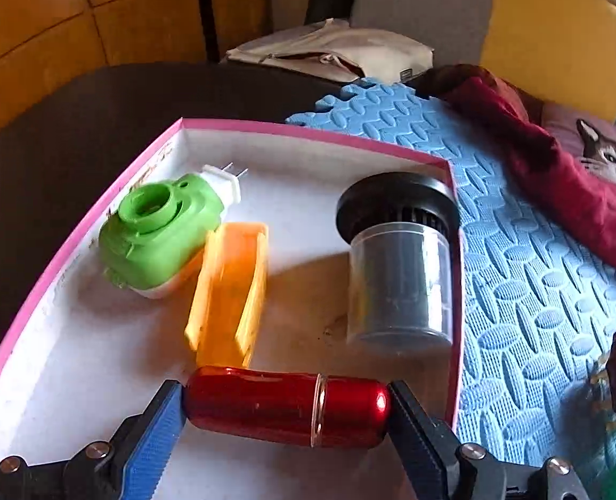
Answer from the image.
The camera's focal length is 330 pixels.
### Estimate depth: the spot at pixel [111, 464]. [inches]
2 inches

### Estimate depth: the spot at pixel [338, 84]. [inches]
17 inches

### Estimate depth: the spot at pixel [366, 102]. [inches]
12 inches

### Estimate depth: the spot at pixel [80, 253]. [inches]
6 inches

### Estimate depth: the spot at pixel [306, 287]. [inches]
6 inches

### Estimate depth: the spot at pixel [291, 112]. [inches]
12 inches

